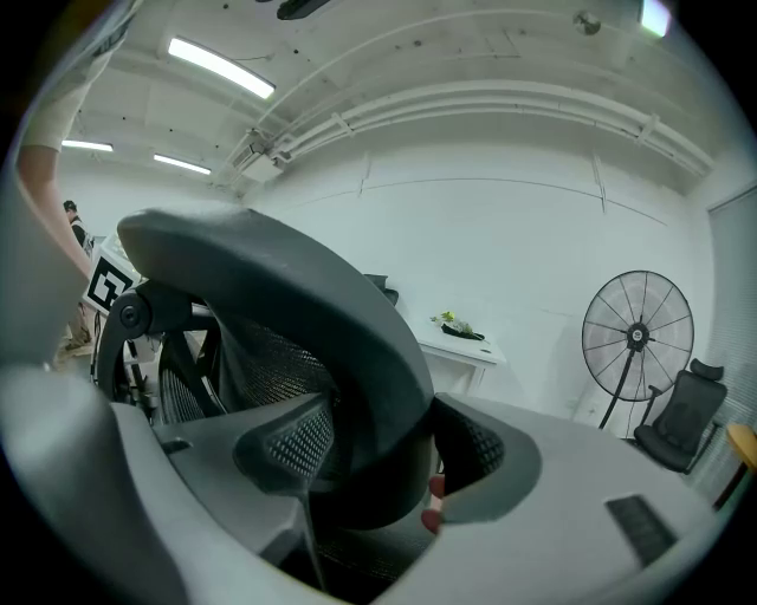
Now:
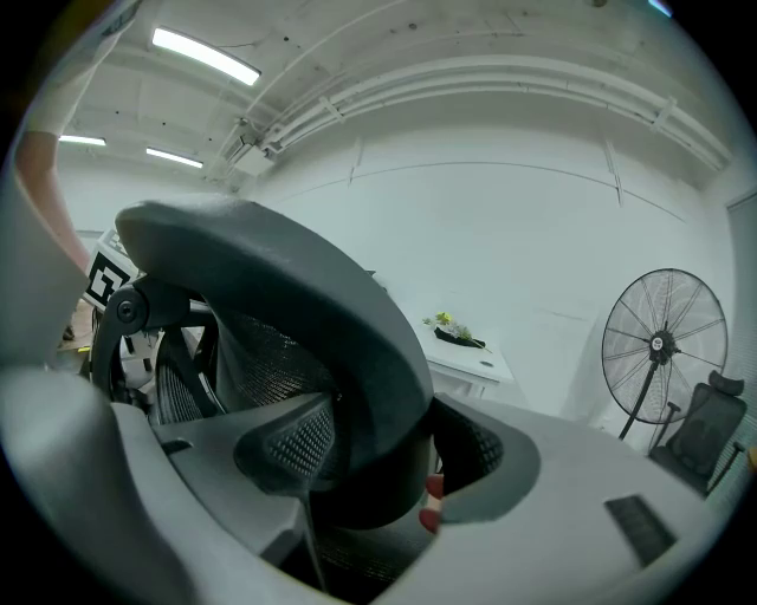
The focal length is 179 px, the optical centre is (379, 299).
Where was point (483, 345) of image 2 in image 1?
[482, 338]
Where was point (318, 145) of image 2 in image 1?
[326, 156]
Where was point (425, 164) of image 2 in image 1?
[429, 180]
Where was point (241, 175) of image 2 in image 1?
[247, 181]
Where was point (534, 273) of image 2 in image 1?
[524, 276]
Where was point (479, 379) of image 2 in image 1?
[479, 362]
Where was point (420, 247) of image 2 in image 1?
[426, 255]
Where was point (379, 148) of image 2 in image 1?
[386, 162]
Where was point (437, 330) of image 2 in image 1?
[443, 326]
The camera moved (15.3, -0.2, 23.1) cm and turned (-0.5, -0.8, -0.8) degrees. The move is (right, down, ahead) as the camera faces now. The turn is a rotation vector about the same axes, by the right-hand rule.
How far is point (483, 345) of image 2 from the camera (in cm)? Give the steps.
In image 1: (482, 338)
Lens distortion: too large to triangulate
Depth by eye: about 124.2 cm
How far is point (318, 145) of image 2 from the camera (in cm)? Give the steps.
In image 1: (326, 156)
Lens distortion: too large to triangulate
Depth by eye: about 248.9 cm
